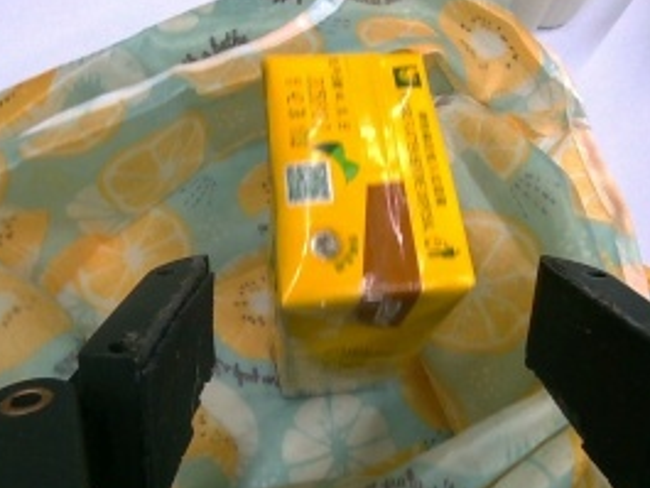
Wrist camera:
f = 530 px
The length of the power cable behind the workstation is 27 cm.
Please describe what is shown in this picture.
A yellow carton with printed text and a brown stripe stands on a fabric-like sheet patterned with citrus fruit, with a black gripper jaw on either side in the foreground.
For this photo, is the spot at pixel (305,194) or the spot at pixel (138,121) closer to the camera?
The spot at pixel (305,194), I think.
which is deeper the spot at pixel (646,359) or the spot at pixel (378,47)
The spot at pixel (378,47), it's more distant.
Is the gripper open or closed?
The gripper is open.
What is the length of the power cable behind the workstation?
The power cable is 27 cm long.
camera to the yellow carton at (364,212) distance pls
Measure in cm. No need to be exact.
About 11cm.
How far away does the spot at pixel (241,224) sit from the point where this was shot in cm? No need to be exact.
Roughly 22cm.
